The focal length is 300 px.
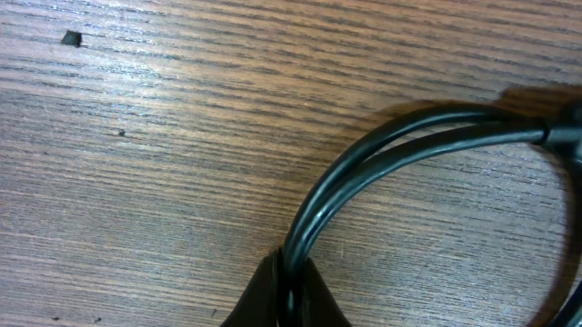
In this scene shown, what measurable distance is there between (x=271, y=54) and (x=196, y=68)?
0.021m

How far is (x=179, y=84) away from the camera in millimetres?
84

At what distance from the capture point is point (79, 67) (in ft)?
0.272

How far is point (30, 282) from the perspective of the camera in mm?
100

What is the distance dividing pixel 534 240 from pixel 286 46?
0.098 metres

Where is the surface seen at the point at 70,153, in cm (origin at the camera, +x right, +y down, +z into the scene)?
(-6.6, -0.3, 8.9)

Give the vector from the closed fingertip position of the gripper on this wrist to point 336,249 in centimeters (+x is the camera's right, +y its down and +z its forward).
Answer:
(1.6, -0.7, 0.1)

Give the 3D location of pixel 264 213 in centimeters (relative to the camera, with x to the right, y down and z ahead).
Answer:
(-0.8, 1.6, 9.3)

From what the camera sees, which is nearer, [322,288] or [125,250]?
[322,288]

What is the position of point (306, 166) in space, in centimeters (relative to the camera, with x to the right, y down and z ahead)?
(0.5, 0.1, 8.9)

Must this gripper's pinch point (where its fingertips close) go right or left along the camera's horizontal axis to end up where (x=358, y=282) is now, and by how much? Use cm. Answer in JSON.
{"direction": "right", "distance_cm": 2.4}

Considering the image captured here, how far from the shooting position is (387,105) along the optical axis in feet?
0.276

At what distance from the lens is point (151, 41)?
0.265 ft

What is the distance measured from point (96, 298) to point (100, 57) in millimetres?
81

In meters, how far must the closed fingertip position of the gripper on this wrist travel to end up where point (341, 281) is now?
0.019

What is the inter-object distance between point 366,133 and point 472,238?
1.94 inches

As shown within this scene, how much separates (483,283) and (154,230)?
0.110m

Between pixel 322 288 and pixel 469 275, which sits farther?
pixel 469 275

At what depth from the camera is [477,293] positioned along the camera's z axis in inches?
3.88

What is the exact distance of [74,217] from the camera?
0.094 metres

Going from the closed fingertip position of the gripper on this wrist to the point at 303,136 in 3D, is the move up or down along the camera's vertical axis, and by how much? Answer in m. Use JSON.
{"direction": "up", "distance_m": 0.042}

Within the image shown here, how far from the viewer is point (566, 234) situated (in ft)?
0.304

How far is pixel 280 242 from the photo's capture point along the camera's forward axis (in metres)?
0.095

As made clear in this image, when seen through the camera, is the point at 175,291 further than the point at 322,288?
Yes
